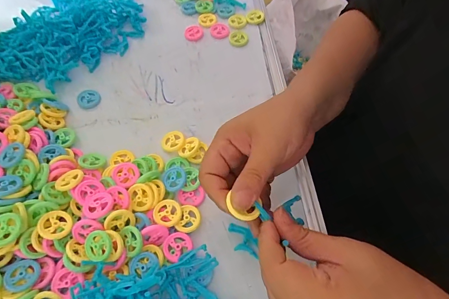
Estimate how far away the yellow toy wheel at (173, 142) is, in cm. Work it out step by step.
Opposite edges: (161, 141), (184, 141)
Real size ≈ 2.9 cm
Size in the image = 184 − 161 = 23 px
Focal length ≈ 290 px
Depth = focal length × real size ÷ size in the image = 290 × 2.9 ÷ 23 = 36.6 cm
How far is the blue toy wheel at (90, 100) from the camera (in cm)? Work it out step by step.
Opposite edges: (76, 99), (101, 99)
Real size ≈ 3.3 cm
Size in the image = 101 − 76 = 25 px
Depth = focal length × real size ÷ size in the image = 290 × 3.3 ÷ 25 = 38.3 cm
